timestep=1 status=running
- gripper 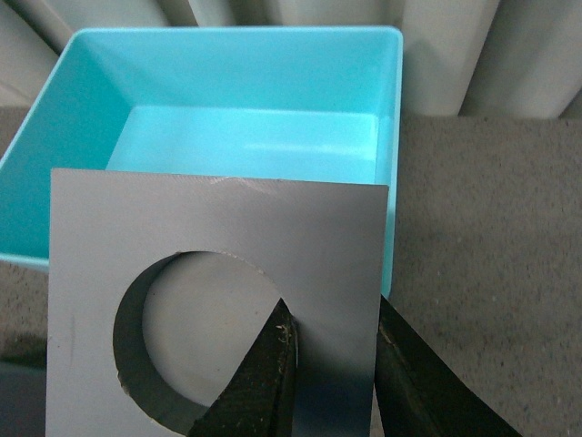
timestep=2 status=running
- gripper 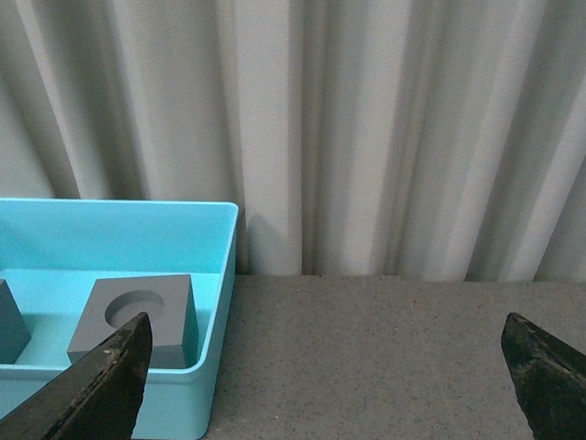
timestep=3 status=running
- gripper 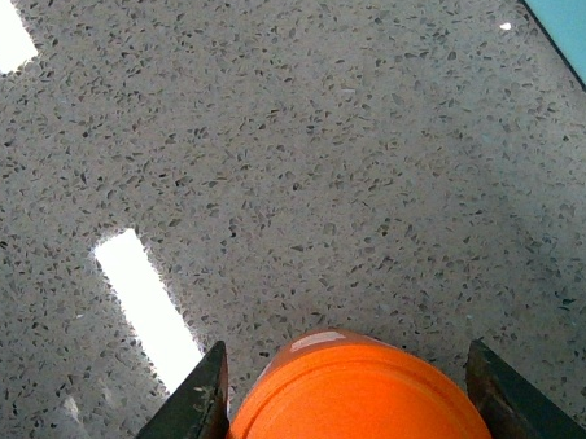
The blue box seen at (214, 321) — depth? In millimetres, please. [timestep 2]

Roughly 341 mm from the viewpoint.

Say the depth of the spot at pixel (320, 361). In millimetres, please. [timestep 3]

About 81 mm.

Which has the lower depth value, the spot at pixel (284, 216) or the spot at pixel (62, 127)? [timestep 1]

The spot at pixel (284, 216), by the look of it.

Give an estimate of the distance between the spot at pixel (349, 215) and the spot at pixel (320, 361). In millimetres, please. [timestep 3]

Just about 93 mm.

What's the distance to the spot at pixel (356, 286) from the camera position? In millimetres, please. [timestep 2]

Roughly 541 mm from the viewpoint.

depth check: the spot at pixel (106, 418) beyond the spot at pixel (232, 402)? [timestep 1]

Yes

